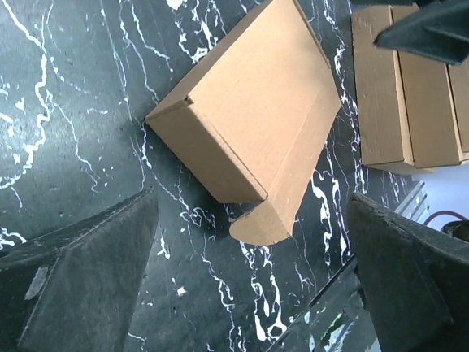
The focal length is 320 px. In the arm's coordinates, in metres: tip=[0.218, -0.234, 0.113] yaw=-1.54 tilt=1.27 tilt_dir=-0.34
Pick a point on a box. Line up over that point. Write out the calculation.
Box: pixel (246, 120)
Where the gripper would land: (138, 208)
Error right in the picture: about 0.047 m
Error up in the picture: about 0.063 m
Picture right, in the arm's axes = (cos(yaw), sin(yaw)) = (cos(-1.54), sin(-1.54)) = (0.031, -1.000)
Picture up, in the arm's axes = (-sin(yaw), cos(yaw)) = (1.000, 0.031)
Move = error right * picture right + error up * picture up = 0.047 * (0.031, -1.000) + 0.063 * (1.000, 0.031) = (0.064, -0.045) m
Goal = tip + move = (0.218, -0.234) + (0.064, -0.045) = (0.282, -0.279) m
Distance to move = sqrt(0.064^2 + (-0.045)^2) = 0.078 m
Lined up before the move (within 0.02 m)? 0.078 >= 0.02, so no
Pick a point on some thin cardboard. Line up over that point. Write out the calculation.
Thin cardboard: pixel (382, 110)
Where the gripper would land: (138, 208)
Error right in the picture: about 0.359 m
Error up in the picture: about 0.167 m
Picture right, in the arm's axes = (cos(yaw), sin(yaw)) = (cos(-1.54), sin(-1.54)) = (0.031, -1.000)
Picture up, in the arm's axes = (-sin(yaw), cos(yaw)) = (1.000, 0.031)
Move = error right * picture right + error up * picture up = 0.359 * (0.031, -1.000) + 0.167 * (1.000, 0.031) = (0.178, -0.354) m
Goal = tip + move = (0.218, -0.234) + (0.178, -0.354) = (0.396, -0.588) m
Distance to move = sqrt(0.178^2 + (-0.354)^2) = 0.396 m
Lined up before the move (within 0.02 m)? 0.396 >= 0.02, so no
